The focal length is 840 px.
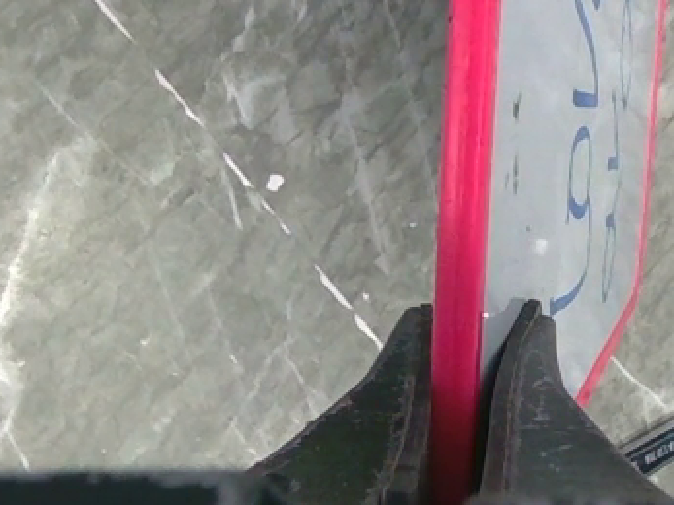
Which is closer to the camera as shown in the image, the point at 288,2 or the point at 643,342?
the point at 288,2

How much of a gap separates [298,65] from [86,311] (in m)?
0.12

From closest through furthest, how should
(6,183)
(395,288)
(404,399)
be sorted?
(404,399), (6,183), (395,288)

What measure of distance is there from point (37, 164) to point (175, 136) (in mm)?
49

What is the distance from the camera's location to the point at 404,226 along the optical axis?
0.36 m

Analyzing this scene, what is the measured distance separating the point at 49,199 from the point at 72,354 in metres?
0.06

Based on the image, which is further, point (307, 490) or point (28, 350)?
point (28, 350)

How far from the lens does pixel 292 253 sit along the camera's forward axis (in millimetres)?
355

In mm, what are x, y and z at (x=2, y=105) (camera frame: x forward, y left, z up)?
(329, 117, 53)

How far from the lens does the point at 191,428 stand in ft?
1.16

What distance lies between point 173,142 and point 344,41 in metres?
0.08

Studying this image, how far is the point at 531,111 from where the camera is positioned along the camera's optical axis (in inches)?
4.84

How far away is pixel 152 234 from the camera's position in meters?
0.34

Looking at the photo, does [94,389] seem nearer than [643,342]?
Yes

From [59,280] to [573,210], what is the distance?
22.9 cm

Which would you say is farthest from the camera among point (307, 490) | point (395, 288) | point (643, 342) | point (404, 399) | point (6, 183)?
point (643, 342)

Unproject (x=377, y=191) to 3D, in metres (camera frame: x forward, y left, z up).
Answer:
(0.359, -0.019, 0.026)

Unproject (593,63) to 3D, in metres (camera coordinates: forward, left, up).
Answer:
(0.176, -0.056, 0.042)

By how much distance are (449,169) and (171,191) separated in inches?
9.95

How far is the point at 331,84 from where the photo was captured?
1.151 ft

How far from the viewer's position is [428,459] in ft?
0.28

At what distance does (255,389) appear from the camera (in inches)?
14.10

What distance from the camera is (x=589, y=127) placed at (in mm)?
176
